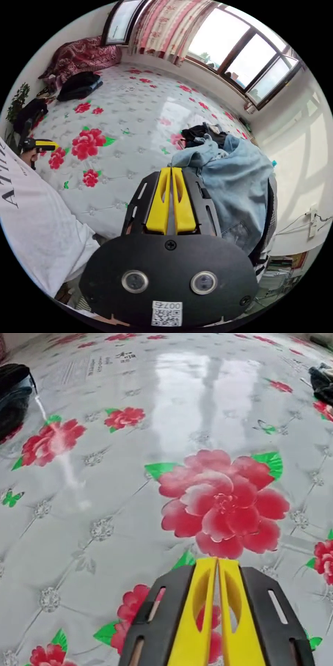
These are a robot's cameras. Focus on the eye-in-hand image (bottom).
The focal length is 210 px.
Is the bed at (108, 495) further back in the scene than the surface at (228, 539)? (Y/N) Y
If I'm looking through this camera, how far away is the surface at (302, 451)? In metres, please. Maybe 0.520 m.
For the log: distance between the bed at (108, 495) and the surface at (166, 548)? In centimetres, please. approx 17.4 cm
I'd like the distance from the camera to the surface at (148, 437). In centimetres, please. That's 54.0 cm.
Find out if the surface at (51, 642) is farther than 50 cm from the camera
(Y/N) N
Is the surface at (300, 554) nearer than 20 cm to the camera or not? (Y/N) N
